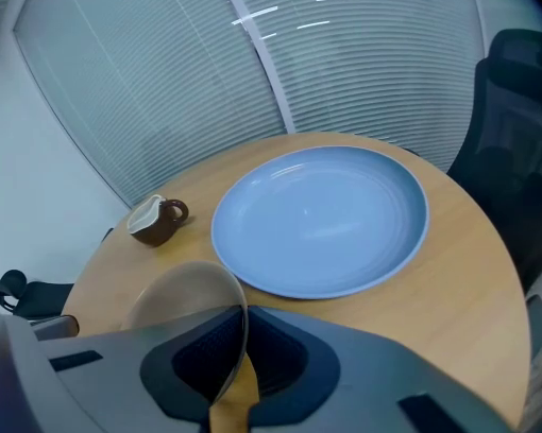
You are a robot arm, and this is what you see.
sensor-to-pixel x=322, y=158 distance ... 9.9 inches
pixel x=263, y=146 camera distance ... 18.2 inches
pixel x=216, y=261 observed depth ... 7.5 inches
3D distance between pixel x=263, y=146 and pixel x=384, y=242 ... 16.6 inches
